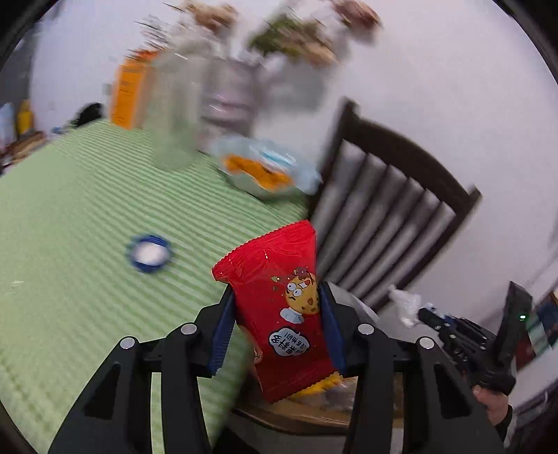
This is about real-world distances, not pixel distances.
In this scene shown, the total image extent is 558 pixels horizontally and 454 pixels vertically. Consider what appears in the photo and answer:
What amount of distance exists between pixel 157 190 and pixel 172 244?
0.129 m

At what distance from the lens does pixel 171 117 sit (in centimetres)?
31.6

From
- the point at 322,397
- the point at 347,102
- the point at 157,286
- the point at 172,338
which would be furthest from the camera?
the point at 347,102

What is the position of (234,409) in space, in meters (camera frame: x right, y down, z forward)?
(-0.042, 0.174, 0.160)

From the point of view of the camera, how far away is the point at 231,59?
0.315 metres

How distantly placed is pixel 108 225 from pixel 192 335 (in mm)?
280

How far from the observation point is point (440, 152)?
0.409 metres

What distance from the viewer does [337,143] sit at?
384mm

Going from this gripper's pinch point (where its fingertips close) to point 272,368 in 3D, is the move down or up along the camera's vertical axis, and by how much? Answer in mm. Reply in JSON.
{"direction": "down", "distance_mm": 39}

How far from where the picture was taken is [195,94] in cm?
31.0

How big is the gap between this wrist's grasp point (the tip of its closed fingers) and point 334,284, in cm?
50.2

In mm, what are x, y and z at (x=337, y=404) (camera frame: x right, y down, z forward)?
(107, 297, 279)

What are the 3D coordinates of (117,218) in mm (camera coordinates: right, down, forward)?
(-241, -25, 259)

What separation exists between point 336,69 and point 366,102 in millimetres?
109

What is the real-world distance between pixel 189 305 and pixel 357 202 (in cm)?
39.7

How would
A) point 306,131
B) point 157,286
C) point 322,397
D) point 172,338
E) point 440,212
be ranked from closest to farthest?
1. point 172,338
2. point 157,286
3. point 322,397
4. point 440,212
5. point 306,131

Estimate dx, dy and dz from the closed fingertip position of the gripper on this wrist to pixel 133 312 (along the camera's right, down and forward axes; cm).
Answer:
(-15.4, 4.8, 5.4)

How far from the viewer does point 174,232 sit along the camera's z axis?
280 mm

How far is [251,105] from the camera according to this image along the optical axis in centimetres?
42.4

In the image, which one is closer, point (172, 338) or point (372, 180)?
point (172, 338)

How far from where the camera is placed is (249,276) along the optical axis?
0.111 metres

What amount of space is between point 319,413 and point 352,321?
27.8 centimetres

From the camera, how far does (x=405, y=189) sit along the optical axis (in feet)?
1.325

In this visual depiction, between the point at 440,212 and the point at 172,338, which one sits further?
the point at 440,212

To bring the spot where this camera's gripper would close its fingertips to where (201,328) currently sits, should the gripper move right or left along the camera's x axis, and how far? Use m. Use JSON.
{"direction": "left", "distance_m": 0.031}

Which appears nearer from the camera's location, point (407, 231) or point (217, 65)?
point (217, 65)

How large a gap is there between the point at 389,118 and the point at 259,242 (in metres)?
0.502
